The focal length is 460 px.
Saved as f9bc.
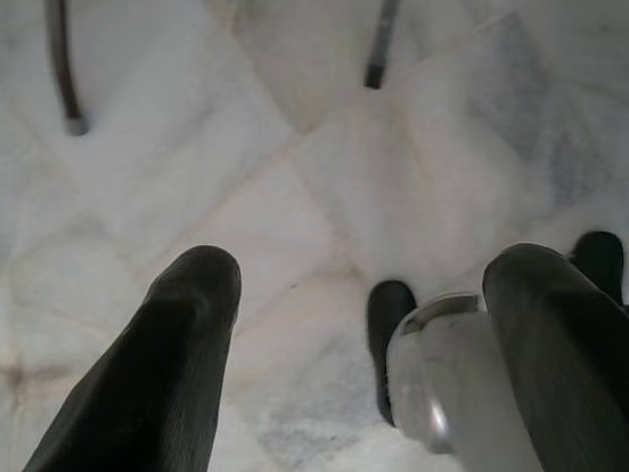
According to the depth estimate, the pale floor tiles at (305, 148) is 60.5 cm from the camera.
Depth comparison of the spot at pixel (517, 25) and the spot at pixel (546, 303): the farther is the spot at pixel (517, 25).
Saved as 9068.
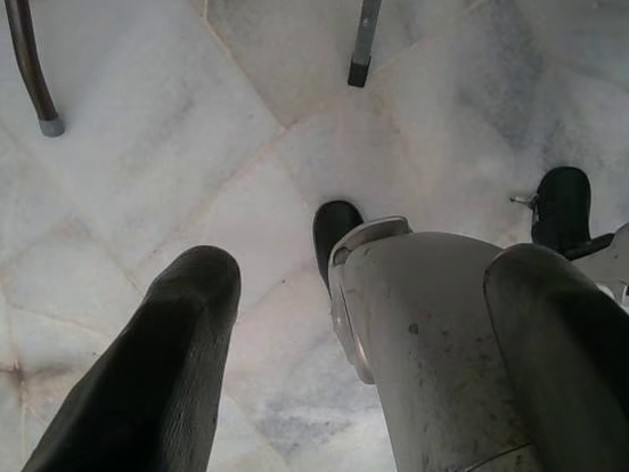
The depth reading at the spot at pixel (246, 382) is 62.4 cm.
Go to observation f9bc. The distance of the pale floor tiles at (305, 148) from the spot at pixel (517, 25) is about 32.1 cm.
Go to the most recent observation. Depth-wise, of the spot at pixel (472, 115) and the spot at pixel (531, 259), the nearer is the spot at pixel (531, 259).
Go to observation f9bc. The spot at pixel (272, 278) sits 60.8 cm from the camera.
